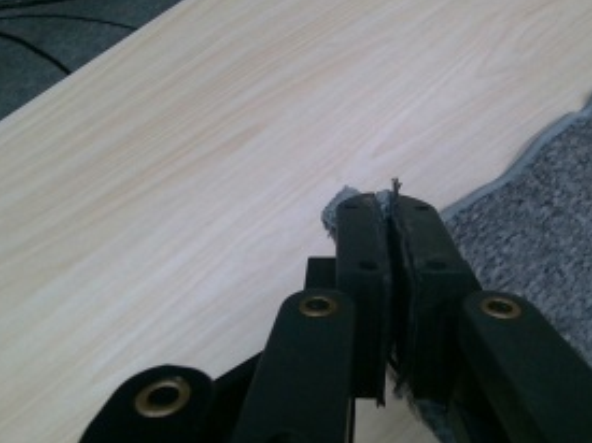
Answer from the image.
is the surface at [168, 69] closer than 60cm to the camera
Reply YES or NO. YES.
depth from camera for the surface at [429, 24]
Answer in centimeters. Around 26.3cm.
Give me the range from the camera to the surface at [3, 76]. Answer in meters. Around 1.259m.
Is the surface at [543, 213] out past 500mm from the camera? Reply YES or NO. NO.
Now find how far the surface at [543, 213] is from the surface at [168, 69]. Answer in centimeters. Around 23.1cm.
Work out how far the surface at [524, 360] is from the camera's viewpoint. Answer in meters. Around 0.060m.
